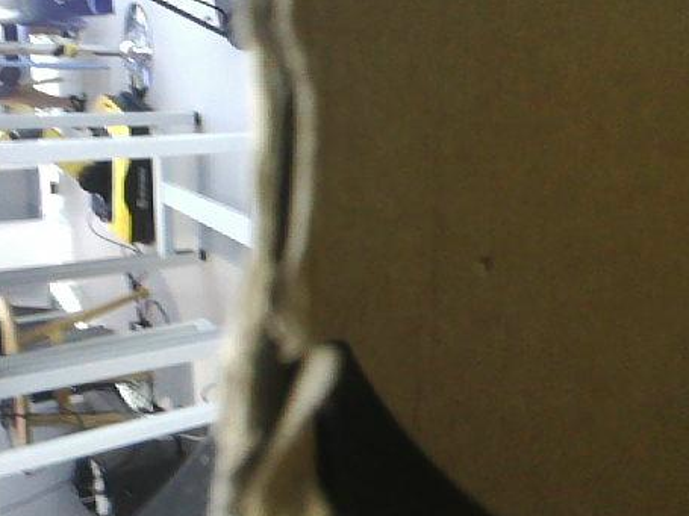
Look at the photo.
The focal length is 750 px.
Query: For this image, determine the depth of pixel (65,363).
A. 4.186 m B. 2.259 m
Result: B
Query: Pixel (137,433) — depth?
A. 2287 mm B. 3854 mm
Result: A
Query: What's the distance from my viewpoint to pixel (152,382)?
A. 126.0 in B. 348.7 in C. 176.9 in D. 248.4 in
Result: C
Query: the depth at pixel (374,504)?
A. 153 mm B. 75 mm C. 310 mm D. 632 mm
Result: B
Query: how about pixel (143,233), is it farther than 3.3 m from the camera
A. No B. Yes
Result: B
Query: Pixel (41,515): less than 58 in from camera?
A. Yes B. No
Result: B
